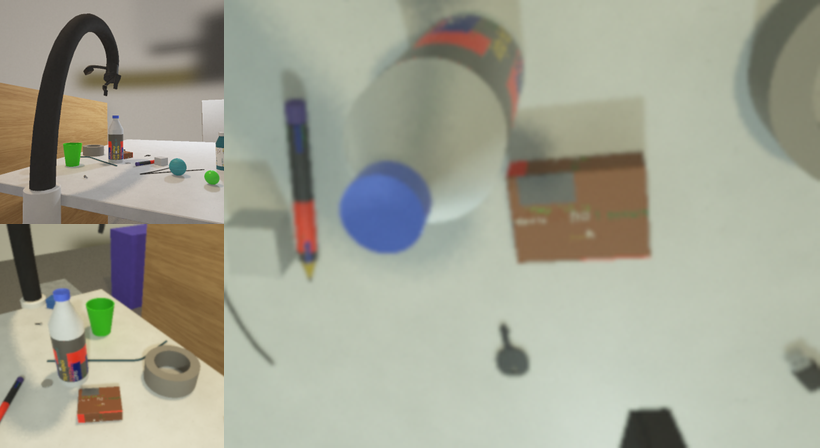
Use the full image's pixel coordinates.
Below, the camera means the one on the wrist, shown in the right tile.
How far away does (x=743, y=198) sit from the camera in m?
0.43

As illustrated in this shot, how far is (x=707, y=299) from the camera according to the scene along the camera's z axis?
1.538 feet

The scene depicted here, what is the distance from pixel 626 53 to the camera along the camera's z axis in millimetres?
397

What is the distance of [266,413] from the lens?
555 mm

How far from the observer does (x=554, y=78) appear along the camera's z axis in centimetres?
40.7

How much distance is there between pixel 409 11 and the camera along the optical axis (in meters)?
0.39

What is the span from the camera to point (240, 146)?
1.450 feet

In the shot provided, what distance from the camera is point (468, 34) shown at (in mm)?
330

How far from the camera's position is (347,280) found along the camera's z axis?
486mm
